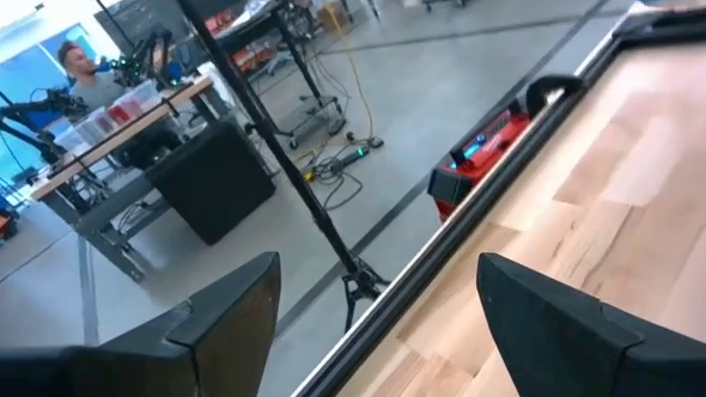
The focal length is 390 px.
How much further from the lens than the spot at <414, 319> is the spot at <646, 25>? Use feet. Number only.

0.6

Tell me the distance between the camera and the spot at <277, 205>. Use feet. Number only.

8.7

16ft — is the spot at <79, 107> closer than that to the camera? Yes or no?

Yes

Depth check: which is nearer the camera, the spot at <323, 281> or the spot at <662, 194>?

spot at <662, 194>

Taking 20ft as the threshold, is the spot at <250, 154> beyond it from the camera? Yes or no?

No

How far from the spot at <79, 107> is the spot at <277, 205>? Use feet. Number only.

4.6

